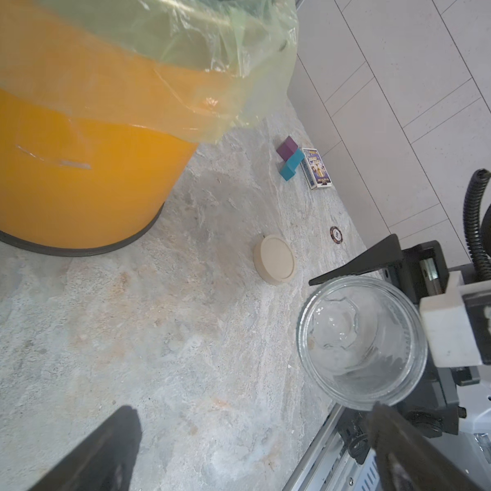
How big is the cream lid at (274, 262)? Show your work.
Physical span ~ 7.8 cm
Edge pixels: (266, 235), (281, 282)
Span in pixels = sqrt((281 - 266)**2 + (282 - 235)**2) = 49 px
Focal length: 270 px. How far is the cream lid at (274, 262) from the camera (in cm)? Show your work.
Depth = focal length * physical span / span in pixels = 270 * 7.8 / 49 = 43.0 cm
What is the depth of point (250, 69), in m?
0.15
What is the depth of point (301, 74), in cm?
69.5
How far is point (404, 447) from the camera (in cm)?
7.3
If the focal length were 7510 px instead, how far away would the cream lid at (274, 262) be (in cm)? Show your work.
Depth = focal length * physical span / span in pixels = 7510 * 7.8 / 49 = 1195.5 cm
